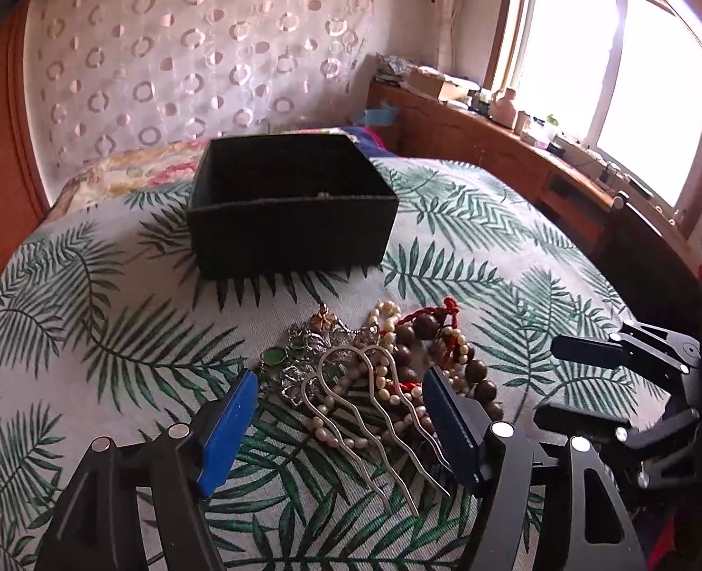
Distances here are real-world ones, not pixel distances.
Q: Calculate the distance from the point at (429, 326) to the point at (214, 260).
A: The distance of the point at (429, 326) from the point at (214, 260) is about 5.3 inches.
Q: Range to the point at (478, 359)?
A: Looking through the camera, the point at (478, 359) is about 6.6 inches away.
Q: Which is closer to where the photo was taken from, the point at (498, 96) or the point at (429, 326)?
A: Comparing how far the point at (498, 96) and the point at (429, 326) are from the camera, the nearer is the point at (429, 326).
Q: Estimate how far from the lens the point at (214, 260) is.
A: The image puts the point at (214, 260) at a depth of 6.6 inches.
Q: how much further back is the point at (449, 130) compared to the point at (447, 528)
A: Relative to the camera, the point at (449, 130) is deeper than the point at (447, 528) by 52.2 inches.
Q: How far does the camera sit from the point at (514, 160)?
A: The camera sees the point at (514, 160) at a depth of 44.5 inches.
